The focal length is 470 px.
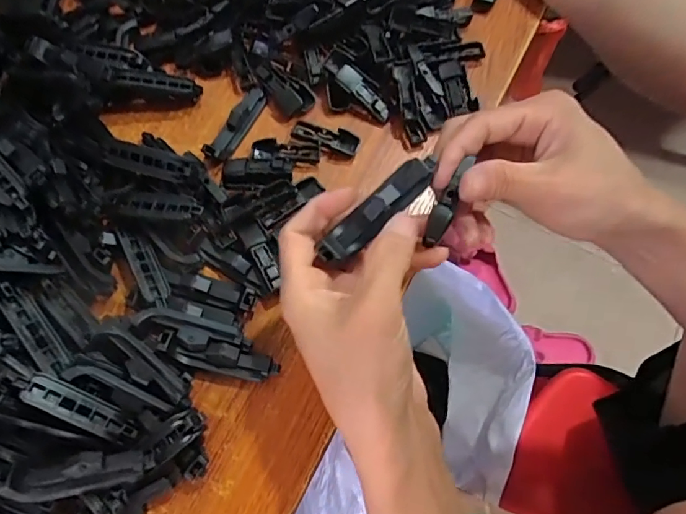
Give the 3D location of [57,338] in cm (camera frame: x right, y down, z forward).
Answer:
(-17.5, 5.0, 27.6)

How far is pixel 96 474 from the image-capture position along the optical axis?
24.4 centimetres

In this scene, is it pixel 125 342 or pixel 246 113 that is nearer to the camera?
pixel 125 342

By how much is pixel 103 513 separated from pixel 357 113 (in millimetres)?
310

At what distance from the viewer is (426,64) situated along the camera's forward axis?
0.37 meters

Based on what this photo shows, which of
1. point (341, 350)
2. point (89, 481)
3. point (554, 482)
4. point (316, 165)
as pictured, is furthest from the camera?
point (554, 482)

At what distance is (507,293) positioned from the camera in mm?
881

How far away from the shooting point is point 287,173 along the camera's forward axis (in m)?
0.33

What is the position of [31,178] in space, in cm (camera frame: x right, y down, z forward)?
(-19.0, -4.8, 27.3)

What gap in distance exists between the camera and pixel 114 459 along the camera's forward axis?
253 millimetres

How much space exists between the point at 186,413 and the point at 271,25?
301 millimetres

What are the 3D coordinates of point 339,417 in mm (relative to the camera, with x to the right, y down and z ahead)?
(-2, 73, 214)

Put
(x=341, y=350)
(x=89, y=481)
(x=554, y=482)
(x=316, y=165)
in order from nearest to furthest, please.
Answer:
1. (x=341, y=350)
2. (x=89, y=481)
3. (x=316, y=165)
4. (x=554, y=482)

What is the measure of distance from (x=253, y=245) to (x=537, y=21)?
0.30 m

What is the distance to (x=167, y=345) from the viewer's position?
28.4 cm

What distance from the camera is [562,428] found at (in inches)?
18.93

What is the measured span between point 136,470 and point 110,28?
0.34 metres

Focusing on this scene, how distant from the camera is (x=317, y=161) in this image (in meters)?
0.35

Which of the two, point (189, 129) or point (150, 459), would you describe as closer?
point (150, 459)

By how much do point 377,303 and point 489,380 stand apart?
427 mm

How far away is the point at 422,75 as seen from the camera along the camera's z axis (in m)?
0.37

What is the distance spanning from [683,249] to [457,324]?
39.4 centimetres

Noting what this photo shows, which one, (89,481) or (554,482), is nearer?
(89,481)
